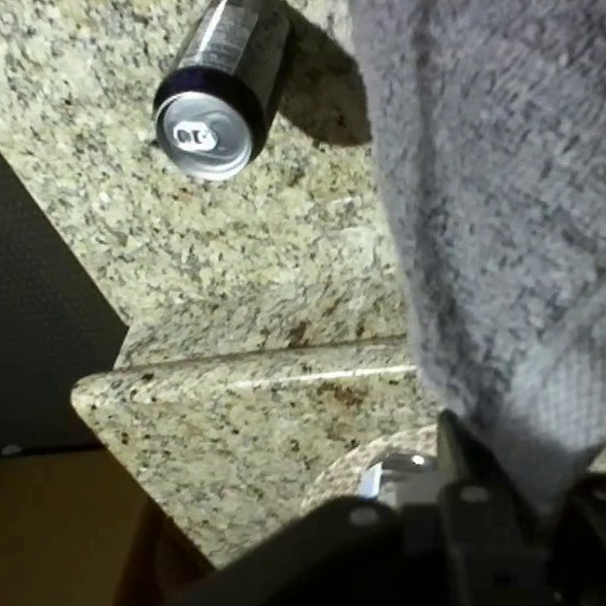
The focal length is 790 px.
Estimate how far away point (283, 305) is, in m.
0.672
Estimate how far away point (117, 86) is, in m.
0.561
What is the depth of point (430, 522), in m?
0.122
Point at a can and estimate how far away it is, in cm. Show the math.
Location: (215, 92)
Opposite edges: (172, 68), (277, 102)
Apparent size = sqrt((277 - 172)**2 + (102 - 68)**2) = 110 px
True size ~ 6.2 cm
Depth = focal length * true size / apparent size = 790 * 6.2 / 110 = 44.5 cm
